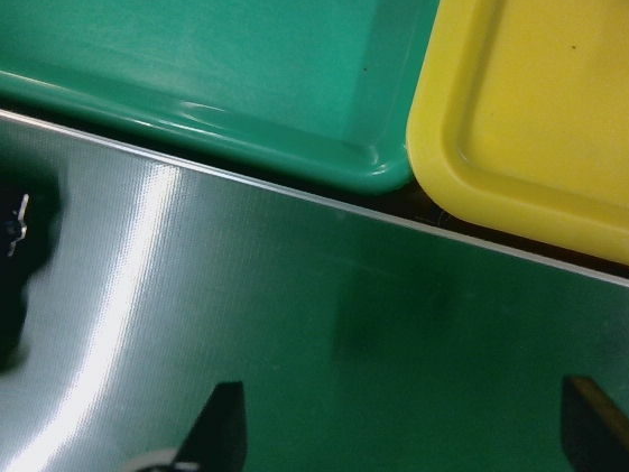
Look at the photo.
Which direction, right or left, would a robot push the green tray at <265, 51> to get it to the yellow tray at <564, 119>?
right
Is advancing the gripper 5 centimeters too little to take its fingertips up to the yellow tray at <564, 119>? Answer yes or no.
yes
